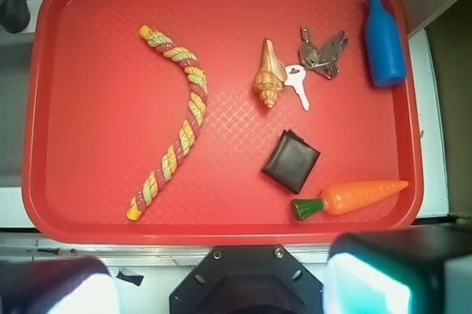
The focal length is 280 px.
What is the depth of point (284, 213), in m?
0.283
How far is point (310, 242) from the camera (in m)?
0.269
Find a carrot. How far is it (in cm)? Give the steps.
Position in the image: (352, 197)
Edge pixels: (346, 183), (353, 210)
Size in pixels = √((353 − 346)² + (210 − 183)²) = 28 px
Real size ≈ 2.6 cm
Distance from the camera = focal length × real size / size in pixels = 280 × 2.6 / 28 = 26.0 cm
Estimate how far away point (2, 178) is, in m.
0.286
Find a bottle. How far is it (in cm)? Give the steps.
Position in the image: (384, 37)
Edge pixels: (365, 40), (399, 34)
Size in pixels = √((399 − 365)² + (40 − 34)²) = 35 px
Real size ≈ 3.5 cm
Distance from the camera = focal length × real size / size in pixels = 280 × 3.5 / 35 = 28.0 cm
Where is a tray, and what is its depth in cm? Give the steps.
Position in the image: (88, 41)
Edge pixels: (28, 105), (415, 105)
Size in pixels = 415 − 28 = 387 px
Real size ≈ 40.8 cm
Distance from the camera = focal length × real size / size in pixels = 280 × 40.8 / 387 = 29.5 cm
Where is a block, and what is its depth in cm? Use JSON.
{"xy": [291, 161], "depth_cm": 26.7}
